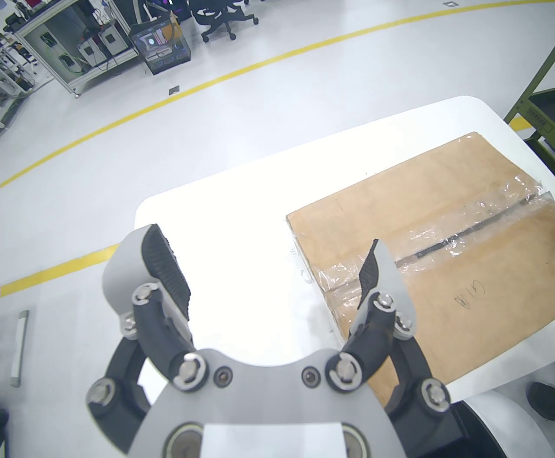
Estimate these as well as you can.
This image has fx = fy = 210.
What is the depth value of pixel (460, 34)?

approximately 149.7 centimeters

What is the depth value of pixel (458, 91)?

approximately 126.5 centimeters

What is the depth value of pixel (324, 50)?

approximately 170.8 centimeters

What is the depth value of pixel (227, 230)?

approximately 49.2 centimeters

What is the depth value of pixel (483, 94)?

approximately 121.9 centimeters

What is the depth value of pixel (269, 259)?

approximately 44.3 centimeters

